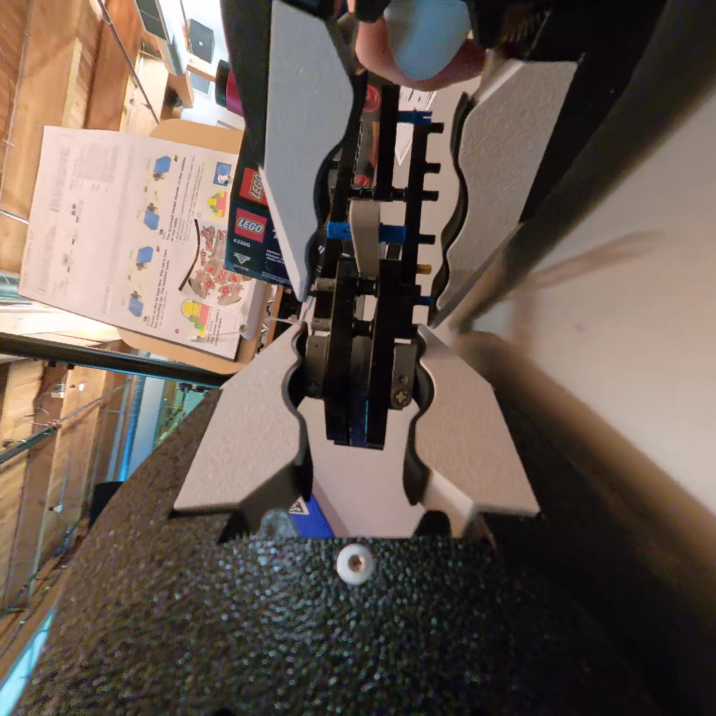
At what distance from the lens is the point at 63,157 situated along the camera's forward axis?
48.2 centimetres

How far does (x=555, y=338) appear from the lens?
10.3 cm

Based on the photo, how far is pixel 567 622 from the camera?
0.044 metres

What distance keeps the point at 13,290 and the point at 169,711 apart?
3.812 metres

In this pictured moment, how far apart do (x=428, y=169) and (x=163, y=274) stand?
0.447 m

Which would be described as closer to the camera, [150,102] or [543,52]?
[543,52]

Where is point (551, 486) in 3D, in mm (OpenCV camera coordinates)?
(43, 28, 66)

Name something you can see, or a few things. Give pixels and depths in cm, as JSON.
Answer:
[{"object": "pale grey lever", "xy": [364, 236], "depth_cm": 9.0}, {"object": "blue Lego box", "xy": [254, 232], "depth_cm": 32.3}, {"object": "brown board", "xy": [195, 134], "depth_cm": 43.0}]

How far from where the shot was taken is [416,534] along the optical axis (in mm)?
59

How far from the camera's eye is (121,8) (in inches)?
158.32

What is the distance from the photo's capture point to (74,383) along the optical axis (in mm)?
4854

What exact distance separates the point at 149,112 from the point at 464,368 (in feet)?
23.453

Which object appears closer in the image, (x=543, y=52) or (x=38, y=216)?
(x=543, y=52)

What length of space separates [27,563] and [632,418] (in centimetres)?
732.8

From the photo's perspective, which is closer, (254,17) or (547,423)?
(254,17)

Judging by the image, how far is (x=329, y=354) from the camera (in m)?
0.108

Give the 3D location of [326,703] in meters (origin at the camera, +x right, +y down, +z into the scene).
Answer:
(-0.004, 0.043, 0.037)

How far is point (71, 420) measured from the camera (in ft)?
15.645
